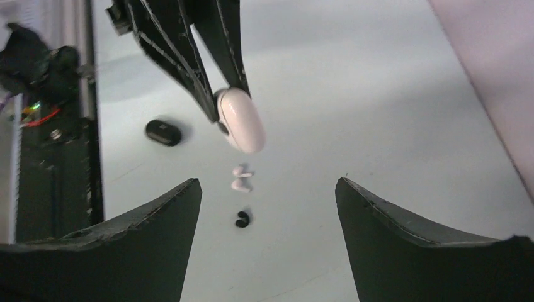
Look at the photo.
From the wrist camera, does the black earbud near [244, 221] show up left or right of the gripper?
left
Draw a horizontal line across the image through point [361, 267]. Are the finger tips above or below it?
above
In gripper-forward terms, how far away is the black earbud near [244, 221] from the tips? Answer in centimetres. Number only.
10.8
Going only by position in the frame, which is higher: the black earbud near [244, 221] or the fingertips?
the fingertips
